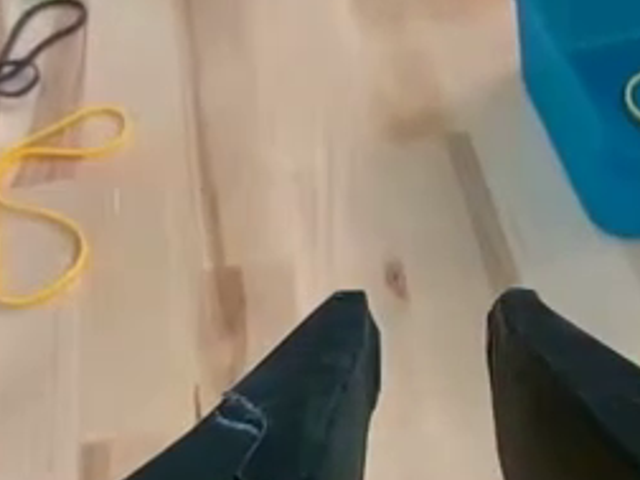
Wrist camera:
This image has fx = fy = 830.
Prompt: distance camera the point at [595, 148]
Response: 29.8 centimetres

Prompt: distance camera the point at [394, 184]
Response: 35.8 centimetres

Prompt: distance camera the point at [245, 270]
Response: 34.3 centimetres

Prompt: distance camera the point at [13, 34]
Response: 43.9 centimetres

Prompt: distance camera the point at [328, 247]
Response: 34.4 centimetres

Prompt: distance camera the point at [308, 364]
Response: 8.3 centimetres

